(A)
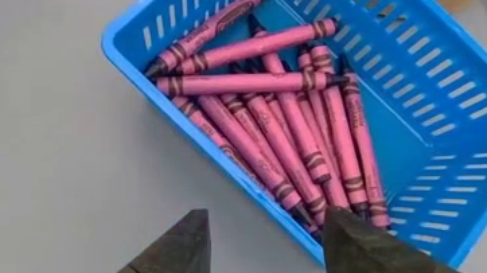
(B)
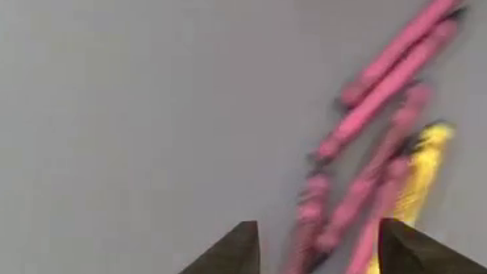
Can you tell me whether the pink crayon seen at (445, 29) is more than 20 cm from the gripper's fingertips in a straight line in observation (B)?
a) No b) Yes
a
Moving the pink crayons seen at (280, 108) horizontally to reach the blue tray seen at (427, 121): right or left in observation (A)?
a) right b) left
a
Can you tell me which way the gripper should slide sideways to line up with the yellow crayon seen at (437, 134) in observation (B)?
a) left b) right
b
